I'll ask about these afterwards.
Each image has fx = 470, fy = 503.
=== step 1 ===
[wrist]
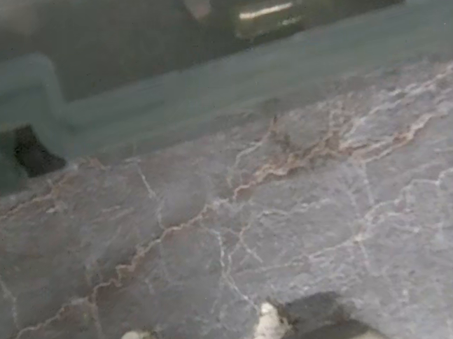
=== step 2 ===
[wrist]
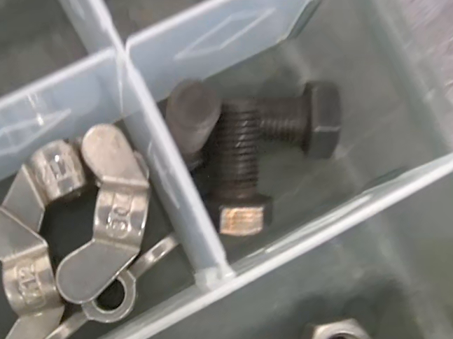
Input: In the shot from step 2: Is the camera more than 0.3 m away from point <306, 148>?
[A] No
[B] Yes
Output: A
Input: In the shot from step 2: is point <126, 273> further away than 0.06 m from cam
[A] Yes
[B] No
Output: A
